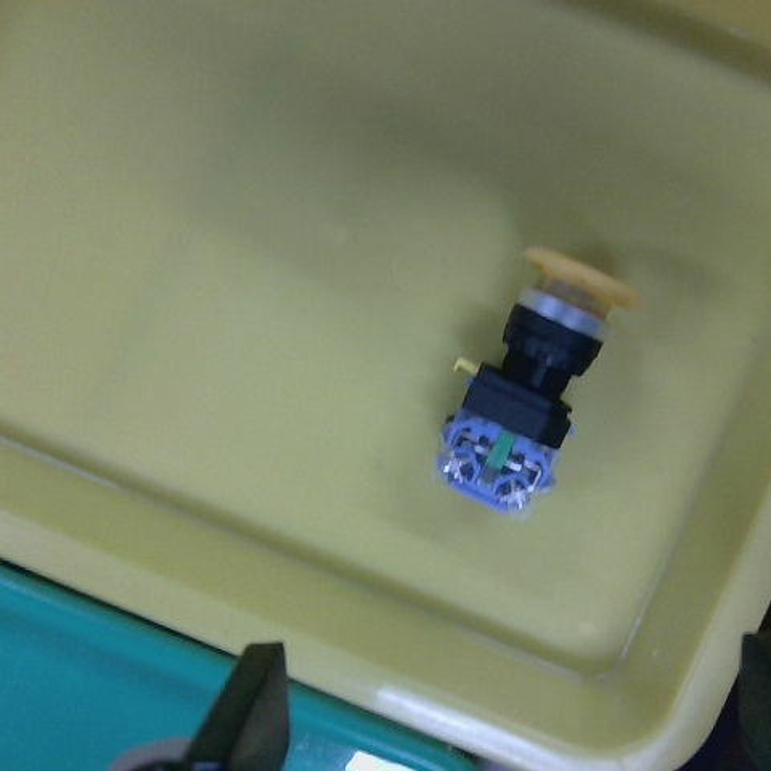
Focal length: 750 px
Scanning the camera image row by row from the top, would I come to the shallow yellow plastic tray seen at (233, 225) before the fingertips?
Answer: yes
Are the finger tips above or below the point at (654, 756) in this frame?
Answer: above
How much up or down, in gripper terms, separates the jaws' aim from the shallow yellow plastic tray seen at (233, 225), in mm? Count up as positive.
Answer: 100
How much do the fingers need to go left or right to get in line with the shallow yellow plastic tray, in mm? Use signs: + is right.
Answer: -85
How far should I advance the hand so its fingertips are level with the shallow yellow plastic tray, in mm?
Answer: 98
